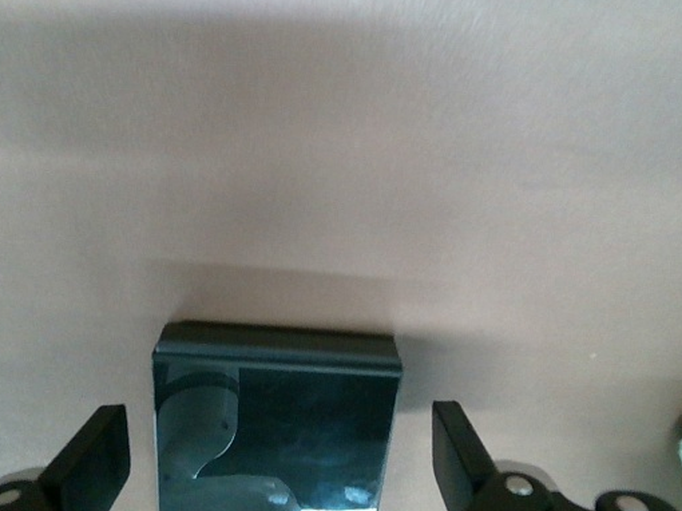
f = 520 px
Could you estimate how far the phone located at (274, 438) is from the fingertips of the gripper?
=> It measures 0.016 metres.
